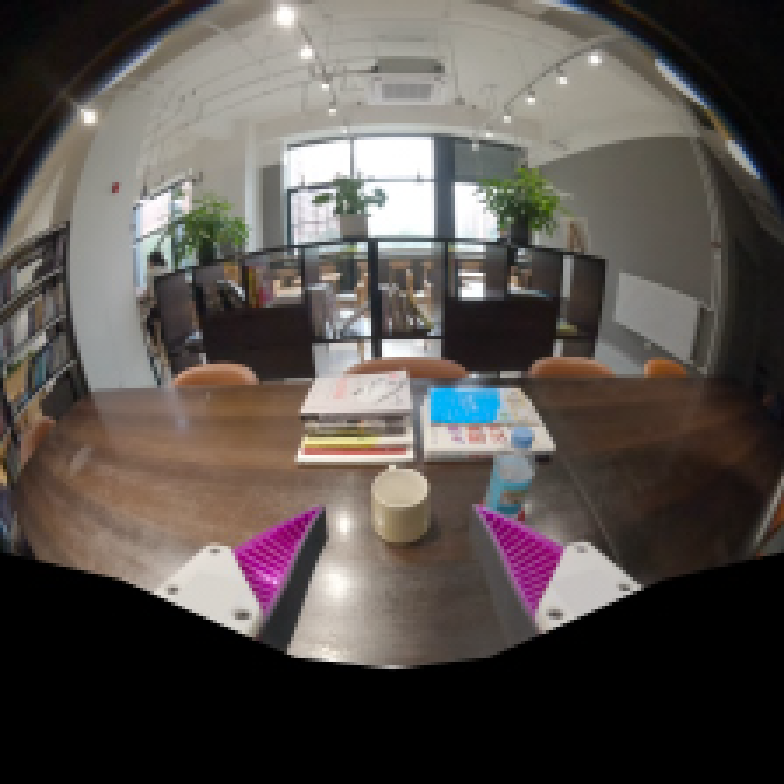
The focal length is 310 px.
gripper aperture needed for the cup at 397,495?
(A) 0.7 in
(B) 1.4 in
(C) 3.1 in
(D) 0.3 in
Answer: C
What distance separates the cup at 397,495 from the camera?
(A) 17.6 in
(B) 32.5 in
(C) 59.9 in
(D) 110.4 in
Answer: A
